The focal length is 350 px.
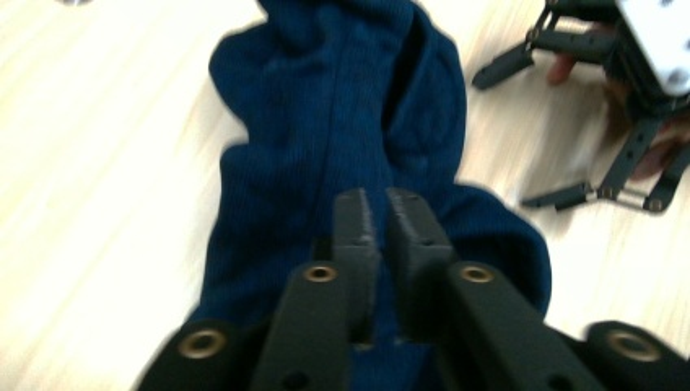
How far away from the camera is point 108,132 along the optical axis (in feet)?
0.821

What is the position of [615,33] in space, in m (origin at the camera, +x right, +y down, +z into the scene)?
(0.152, -0.091, 0.196)

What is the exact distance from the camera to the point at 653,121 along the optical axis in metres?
0.186

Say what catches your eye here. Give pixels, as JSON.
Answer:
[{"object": "cloth", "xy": [350, 105]}]

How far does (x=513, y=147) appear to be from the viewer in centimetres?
25.9

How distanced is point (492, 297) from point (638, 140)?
0.190 m

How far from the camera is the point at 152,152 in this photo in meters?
0.247

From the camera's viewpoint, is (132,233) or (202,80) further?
(202,80)

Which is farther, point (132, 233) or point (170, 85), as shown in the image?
point (170, 85)

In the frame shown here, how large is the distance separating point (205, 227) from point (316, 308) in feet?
0.638

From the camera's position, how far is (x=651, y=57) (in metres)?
0.171

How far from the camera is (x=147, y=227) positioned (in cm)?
23.4

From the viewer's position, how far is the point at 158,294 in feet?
0.736

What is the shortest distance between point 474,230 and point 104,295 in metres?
0.228

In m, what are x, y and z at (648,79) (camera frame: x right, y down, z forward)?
(0.155, -0.060, 0.179)

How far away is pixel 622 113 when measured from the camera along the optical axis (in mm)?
269

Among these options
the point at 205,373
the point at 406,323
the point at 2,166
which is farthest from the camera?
the point at 2,166

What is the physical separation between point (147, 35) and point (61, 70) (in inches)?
2.67
